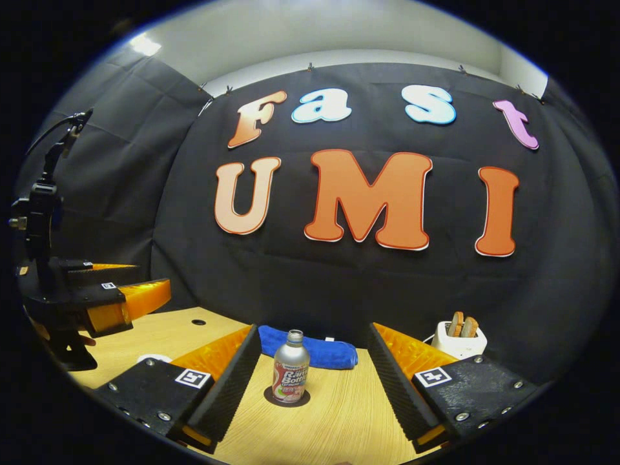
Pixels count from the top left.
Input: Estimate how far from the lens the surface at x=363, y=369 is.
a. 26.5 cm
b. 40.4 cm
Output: b. 40.4 cm
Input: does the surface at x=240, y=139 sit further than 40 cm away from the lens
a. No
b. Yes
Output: b. Yes
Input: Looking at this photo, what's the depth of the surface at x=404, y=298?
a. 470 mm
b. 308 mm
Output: a. 470 mm
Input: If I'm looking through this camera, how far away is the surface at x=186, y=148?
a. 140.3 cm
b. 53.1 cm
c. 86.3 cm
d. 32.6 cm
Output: c. 86.3 cm
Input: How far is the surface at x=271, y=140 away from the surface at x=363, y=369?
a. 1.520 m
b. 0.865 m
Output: b. 0.865 m
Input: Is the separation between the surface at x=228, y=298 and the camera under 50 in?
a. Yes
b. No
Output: a. Yes
